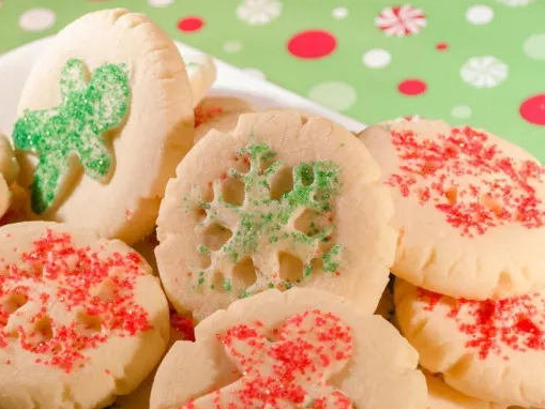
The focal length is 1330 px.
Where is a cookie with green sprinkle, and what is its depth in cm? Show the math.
Position in the image: (275, 215)
Opposite edges: (157, 232), (389, 198)
Size in the image = √((389 - 157)² + (232 - 198)²) = 234 px
Physical size ≈ 5.9 cm
Distance = focal length · physical size / size in the image = 1330 · 5.9 / 234 = 33.5 cm
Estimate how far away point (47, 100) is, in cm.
38.9
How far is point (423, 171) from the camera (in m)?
0.35
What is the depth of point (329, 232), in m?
0.33
